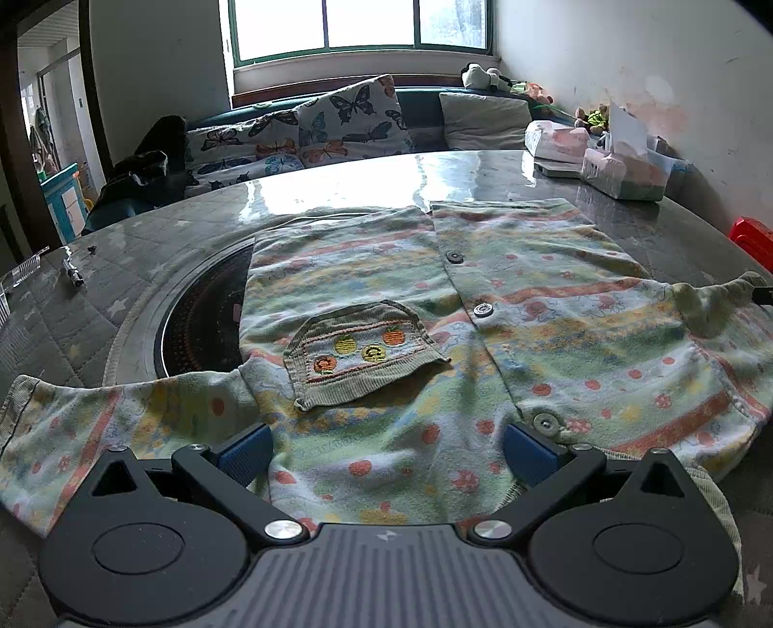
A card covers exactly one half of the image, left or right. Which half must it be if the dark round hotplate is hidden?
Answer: left
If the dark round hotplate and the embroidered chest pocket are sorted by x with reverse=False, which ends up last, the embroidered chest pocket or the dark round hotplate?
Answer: the embroidered chest pocket
